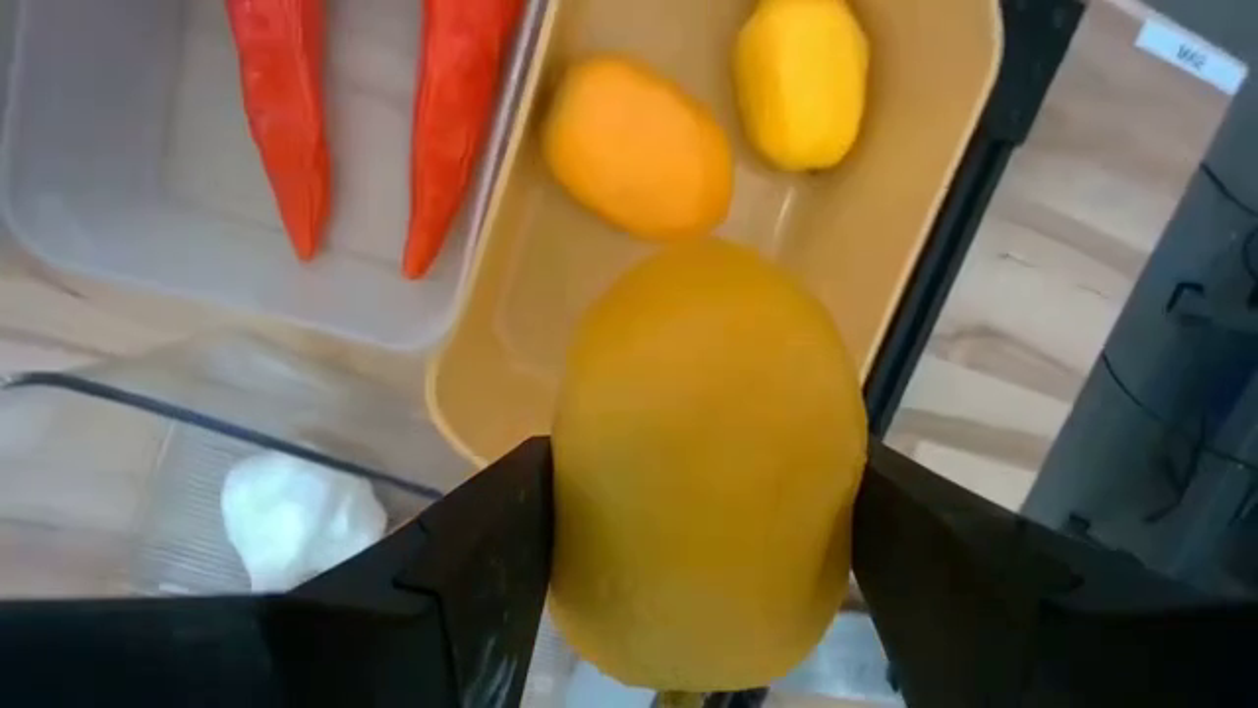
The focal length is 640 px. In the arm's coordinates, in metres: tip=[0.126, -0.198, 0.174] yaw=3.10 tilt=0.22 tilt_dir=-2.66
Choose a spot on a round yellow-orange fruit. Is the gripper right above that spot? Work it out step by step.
Round yellow-orange fruit: pixel (710, 419)
Spot straight below the gripper: (702, 465)
Error right in the picture ~ -0.005 m
Error up in the picture ~ 0.015 m
Picture right, in the arm's axes = (cos(yaw), sin(yaw)) = (cos(3.10), sin(3.10)) = (-0.999, 0.042)
Picture up, in the arm's axes = (-sin(yaw), cos(yaw)) = (-0.042, -0.999)
Move = error right * picture right + error up * picture up = -0.005 * (-0.999, 0.042) + 0.015 * (-0.042, -0.999) = (0.004, -0.015) m
Target = tip + move = (0.126, -0.198) + (0.004, -0.015) = (0.130, -0.213) m
Length of the move = sqrt(0.004**2 + (-0.015)**2) = 0.016 m
Lined up (within 0.02 m)? 0.016 < 0.02, so yes
